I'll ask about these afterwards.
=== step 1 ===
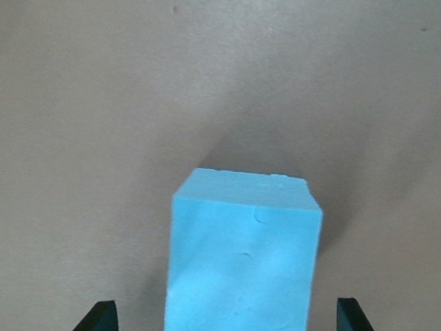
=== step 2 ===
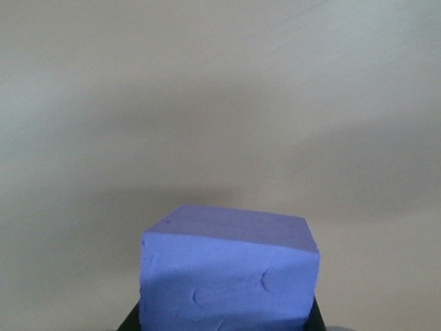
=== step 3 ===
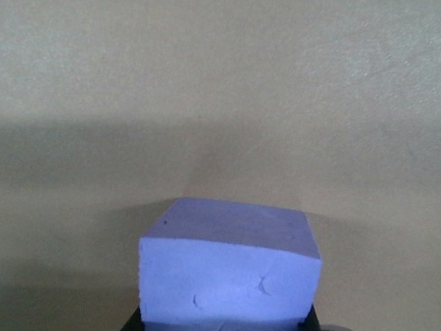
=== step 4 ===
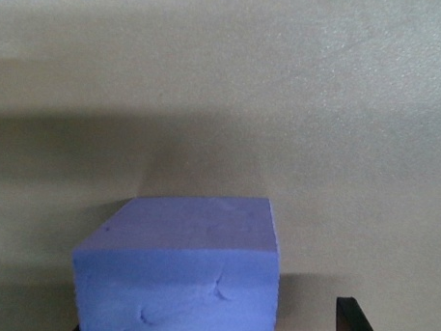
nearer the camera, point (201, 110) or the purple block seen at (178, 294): the purple block seen at (178, 294)
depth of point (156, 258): 10.4 cm
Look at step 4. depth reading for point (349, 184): 15.8 cm
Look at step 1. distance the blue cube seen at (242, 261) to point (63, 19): 15.0 cm
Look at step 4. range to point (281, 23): 14.9 cm
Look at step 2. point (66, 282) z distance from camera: 31.2 cm
